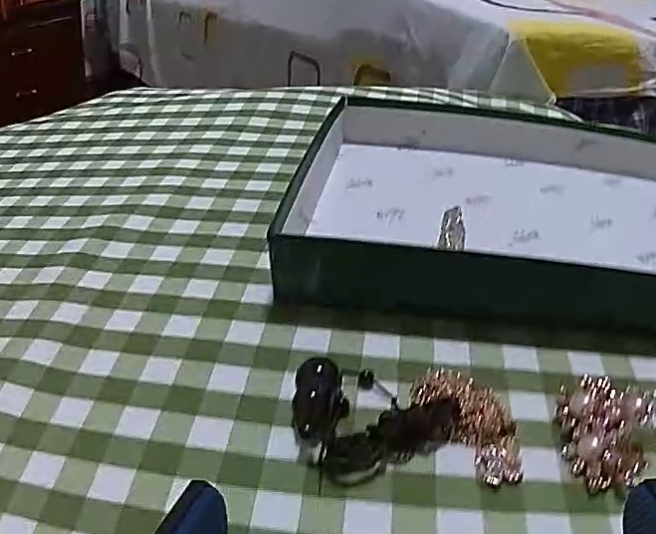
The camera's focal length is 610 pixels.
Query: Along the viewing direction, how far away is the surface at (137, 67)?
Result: It's 175.3 cm away.
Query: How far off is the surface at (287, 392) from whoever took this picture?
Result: Close to 22.7 cm.
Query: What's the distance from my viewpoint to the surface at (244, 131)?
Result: That's 46.9 cm.
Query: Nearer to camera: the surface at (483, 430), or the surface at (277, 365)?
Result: The surface at (483, 430), I think.
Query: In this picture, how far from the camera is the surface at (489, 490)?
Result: About 18.5 cm.
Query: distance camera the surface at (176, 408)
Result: Around 21.9 cm.
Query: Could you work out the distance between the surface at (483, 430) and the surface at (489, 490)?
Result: Roughly 2.3 cm.
